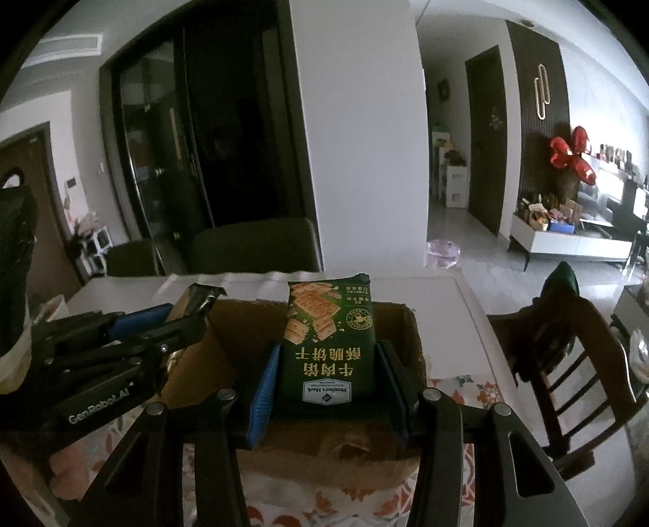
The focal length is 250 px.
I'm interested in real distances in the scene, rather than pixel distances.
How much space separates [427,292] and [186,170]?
158.6cm

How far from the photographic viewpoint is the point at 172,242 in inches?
64.68

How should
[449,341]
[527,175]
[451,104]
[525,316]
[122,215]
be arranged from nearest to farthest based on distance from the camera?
[449,341]
[525,316]
[122,215]
[527,175]
[451,104]

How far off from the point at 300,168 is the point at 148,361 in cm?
123.1

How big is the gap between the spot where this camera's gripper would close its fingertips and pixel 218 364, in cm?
22.2

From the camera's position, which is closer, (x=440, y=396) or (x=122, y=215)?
(x=440, y=396)

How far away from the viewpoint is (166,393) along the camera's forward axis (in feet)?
0.613

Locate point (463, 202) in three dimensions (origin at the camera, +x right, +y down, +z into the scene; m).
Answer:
(1.823, -1.031, 2.909)

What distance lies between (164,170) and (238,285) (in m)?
1.415

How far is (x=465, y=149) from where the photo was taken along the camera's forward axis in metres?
2.657

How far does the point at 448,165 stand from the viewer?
9.088 ft

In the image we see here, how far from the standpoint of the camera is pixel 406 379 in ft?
0.270

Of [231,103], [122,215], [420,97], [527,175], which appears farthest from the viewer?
[527,175]

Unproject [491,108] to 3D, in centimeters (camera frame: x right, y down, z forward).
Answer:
(176.4, -185.6, 179.1)

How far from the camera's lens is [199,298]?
0.168m

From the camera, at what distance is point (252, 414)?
0.219 ft

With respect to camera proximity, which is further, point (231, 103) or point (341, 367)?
point (231, 103)

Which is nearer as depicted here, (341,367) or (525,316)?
(341,367)

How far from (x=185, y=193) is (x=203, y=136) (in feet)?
1.359

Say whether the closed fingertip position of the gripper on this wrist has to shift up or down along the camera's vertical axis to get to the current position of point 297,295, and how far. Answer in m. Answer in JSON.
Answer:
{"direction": "up", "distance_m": 0.028}

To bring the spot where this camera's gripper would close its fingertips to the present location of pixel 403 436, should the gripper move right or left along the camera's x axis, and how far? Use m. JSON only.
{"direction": "right", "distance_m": 0.022}

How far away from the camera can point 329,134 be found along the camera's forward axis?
41.61 inches

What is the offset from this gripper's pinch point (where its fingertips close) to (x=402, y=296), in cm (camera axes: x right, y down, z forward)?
(14.4, -0.3, 34.4)

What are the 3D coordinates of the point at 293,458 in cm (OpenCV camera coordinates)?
(-2.1, 10.5, 11.9)

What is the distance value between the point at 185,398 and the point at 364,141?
1201 mm

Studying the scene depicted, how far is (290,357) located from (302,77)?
1.273 metres

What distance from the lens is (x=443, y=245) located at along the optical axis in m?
1.620
